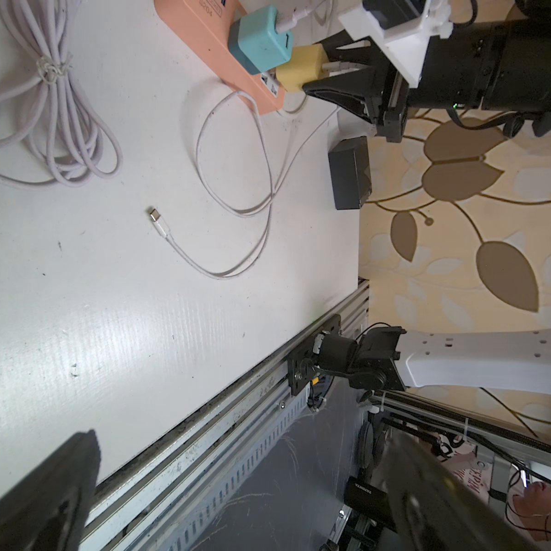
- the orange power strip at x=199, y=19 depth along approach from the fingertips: 252 mm
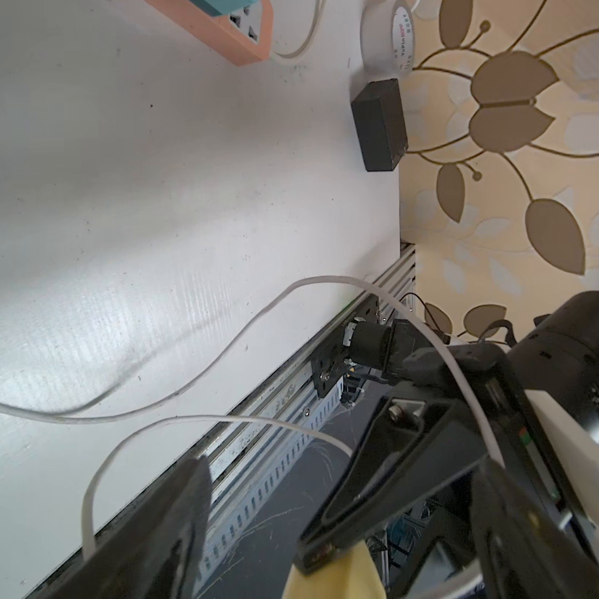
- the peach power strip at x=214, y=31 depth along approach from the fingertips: 262 mm
